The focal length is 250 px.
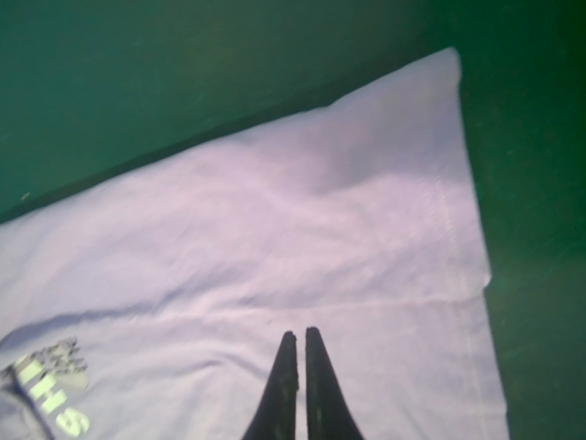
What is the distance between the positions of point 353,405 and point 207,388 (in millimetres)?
109

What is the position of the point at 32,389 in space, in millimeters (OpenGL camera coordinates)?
(-231, -141, -230)

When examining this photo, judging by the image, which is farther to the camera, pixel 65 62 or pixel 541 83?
pixel 65 62

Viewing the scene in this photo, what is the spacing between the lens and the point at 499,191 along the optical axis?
0.127 m

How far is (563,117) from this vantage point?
0.374 feet

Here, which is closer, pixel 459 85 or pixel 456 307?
pixel 459 85

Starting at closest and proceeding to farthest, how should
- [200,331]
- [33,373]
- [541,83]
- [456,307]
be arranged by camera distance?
[541,83], [456,307], [200,331], [33,373]

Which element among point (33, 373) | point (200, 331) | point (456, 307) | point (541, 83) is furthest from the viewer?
point (33, 373)

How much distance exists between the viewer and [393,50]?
118mm

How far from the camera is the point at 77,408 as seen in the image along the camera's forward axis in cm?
22.9

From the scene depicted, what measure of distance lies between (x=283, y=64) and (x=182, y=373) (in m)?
0.214

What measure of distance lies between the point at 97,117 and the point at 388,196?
0.604 ft

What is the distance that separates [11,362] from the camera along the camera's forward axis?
0.221m

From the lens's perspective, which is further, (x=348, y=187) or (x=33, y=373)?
(x=33, y=373)

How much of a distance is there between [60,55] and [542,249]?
0.297 m

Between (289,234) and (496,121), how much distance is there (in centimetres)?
12.0

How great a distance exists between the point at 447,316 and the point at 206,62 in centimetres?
19.6

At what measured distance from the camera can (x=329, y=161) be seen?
0.136 m

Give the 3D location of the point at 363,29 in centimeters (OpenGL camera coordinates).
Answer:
(3.5, 8.9, -11.8)

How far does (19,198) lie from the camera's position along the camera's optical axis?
18.0 centimetres

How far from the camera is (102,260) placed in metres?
0.179

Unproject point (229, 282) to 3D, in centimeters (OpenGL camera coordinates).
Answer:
(-4.2, -3.9, -16.7)

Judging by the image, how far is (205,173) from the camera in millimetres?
149
